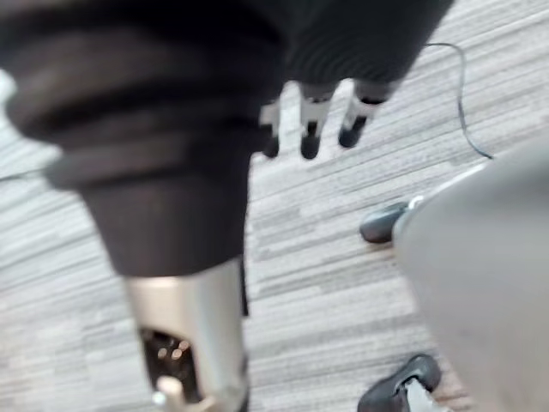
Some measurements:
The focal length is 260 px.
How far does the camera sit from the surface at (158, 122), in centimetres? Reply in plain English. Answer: The distance from the camera to the surface at (158, 122) is 4.2 cm.
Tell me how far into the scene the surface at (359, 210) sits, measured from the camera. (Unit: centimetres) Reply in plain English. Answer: The surface at (359, 210) sits 53.5 cm from the camera.
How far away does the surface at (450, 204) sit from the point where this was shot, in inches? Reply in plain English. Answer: The surface at (450, 204) has a depth from the camera of 4.8 in.
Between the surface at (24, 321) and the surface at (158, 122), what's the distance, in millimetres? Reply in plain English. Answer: As the crow flies, the surface at (24, 321) to the surface at (158, 122) is 1098 mm.
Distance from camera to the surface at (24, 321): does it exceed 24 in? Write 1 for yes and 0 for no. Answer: 1
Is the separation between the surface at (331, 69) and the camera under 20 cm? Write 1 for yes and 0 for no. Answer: 1
